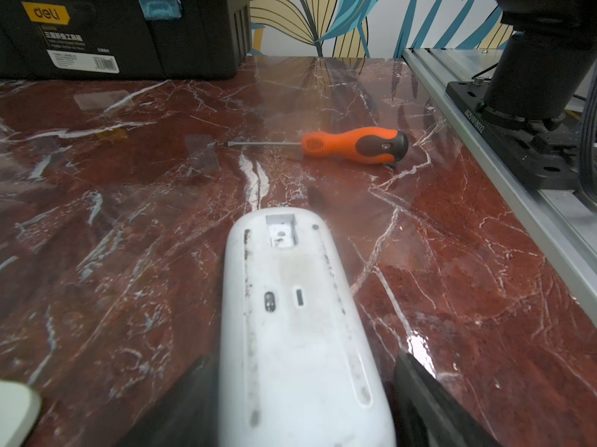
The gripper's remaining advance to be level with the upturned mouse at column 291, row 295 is 1.3 centimetres.
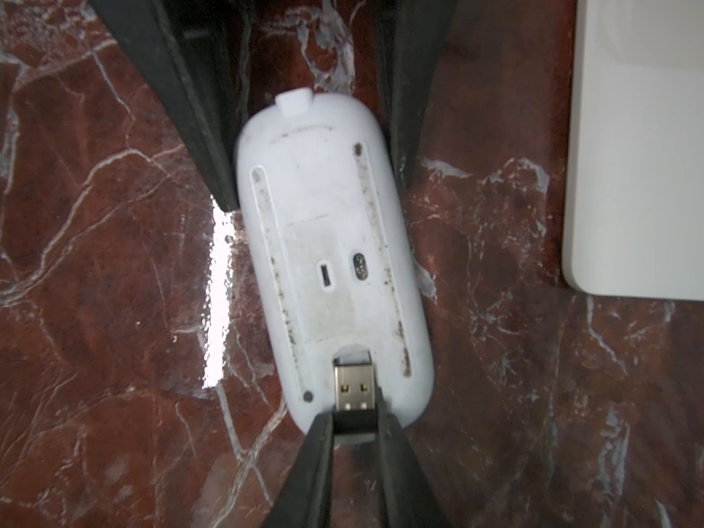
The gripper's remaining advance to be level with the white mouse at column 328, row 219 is 2.7 centimetres.
